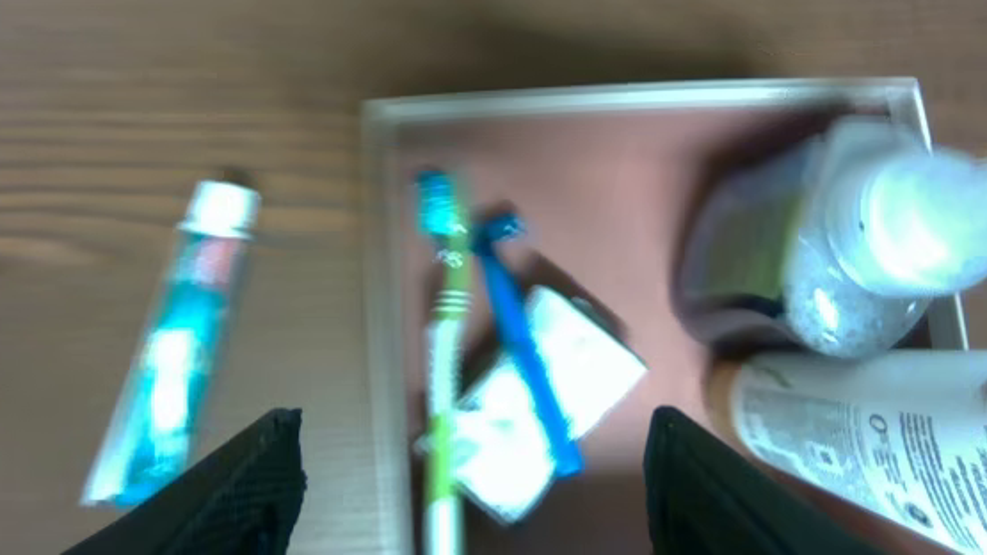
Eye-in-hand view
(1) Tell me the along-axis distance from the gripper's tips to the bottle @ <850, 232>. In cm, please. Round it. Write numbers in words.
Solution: eight centimetres
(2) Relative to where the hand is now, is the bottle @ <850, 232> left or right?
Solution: right
